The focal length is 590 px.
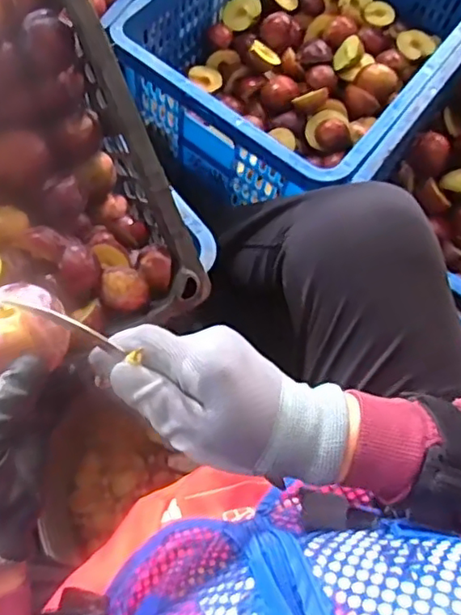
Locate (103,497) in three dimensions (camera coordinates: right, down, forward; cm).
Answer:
(-15.2, 22.2, 70.9)

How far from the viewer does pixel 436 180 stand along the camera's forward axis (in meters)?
0.820

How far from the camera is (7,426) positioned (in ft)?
1.066

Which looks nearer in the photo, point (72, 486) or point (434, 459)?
point (434, 459)

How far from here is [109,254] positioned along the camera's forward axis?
1.771ft

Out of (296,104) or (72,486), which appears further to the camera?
(296,104)

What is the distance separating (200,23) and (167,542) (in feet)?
2.512

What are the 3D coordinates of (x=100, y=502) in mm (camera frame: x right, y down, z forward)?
(-154, 228, 708)

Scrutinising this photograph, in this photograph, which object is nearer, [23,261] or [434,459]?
[434,459]

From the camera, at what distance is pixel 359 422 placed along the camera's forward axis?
13.53 inches

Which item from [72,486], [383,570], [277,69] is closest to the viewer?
[383,570]

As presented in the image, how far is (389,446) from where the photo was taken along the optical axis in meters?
0.339

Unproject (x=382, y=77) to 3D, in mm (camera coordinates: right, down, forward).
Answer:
(228, -348, 887)

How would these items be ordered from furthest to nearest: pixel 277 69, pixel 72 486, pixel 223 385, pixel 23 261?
pixel 277 69 → pixel 72 486 → pixel 23 261 → pixel 223 385

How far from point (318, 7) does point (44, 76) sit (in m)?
0.653

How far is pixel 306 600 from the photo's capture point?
277mm

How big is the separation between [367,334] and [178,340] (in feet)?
0.762

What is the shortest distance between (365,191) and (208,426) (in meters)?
0.306

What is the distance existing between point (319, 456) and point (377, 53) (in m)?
0.791

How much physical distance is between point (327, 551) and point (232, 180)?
59.3 cm

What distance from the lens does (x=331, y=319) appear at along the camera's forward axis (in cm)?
53.0

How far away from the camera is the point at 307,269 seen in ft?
1.809

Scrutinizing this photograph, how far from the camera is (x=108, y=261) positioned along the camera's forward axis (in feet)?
1.768
